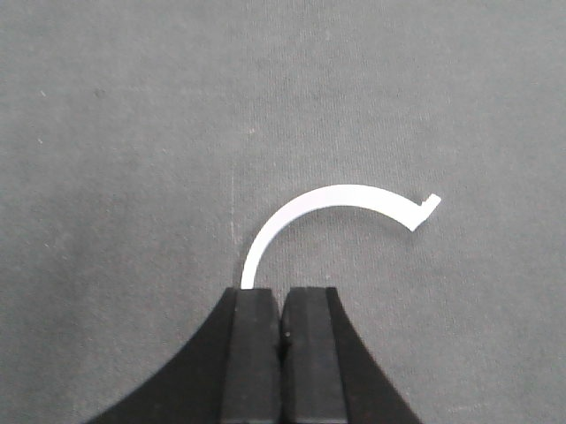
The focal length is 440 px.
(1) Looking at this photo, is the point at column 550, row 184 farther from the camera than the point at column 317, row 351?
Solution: Yes.
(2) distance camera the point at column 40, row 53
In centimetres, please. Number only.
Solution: 38.5
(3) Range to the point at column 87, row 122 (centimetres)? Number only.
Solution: 36.2
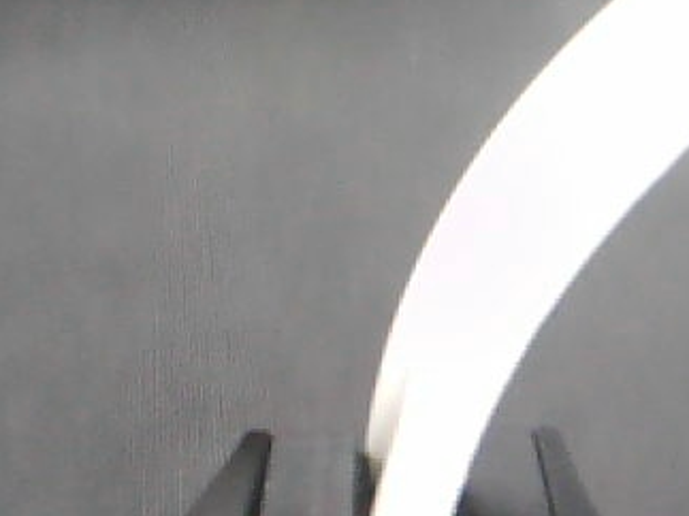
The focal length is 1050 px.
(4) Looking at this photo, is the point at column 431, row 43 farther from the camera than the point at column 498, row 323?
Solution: Yes.
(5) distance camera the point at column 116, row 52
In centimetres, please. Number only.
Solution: 71.5
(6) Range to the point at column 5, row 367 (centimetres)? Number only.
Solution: 47.3
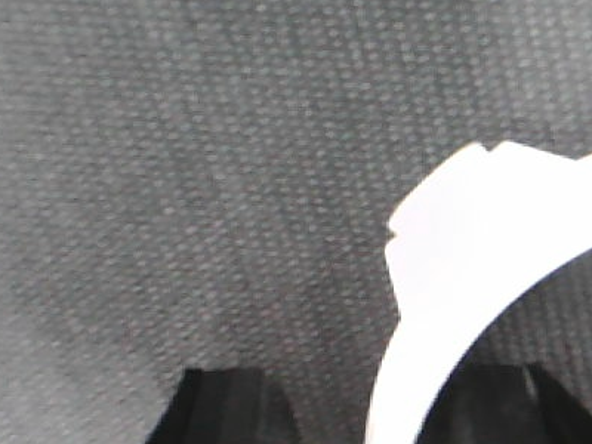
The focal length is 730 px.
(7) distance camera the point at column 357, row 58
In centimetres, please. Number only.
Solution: 9.9
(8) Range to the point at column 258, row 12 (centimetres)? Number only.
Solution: 9.9
